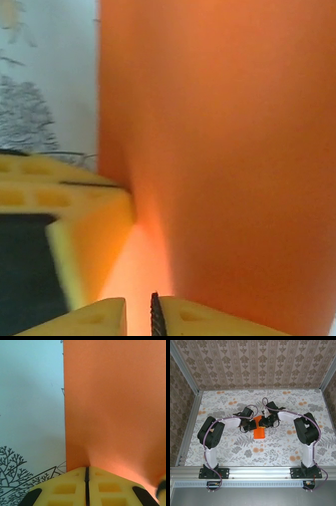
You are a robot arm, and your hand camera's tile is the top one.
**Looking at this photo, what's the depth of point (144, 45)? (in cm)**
10.7 cm.

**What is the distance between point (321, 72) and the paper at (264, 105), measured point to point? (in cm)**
1.4 cm.

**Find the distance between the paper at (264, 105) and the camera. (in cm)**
9.2 cm.

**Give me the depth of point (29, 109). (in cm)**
14.7 cm.

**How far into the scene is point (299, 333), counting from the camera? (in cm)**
10.6 cm.

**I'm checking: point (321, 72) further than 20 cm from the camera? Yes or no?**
No.

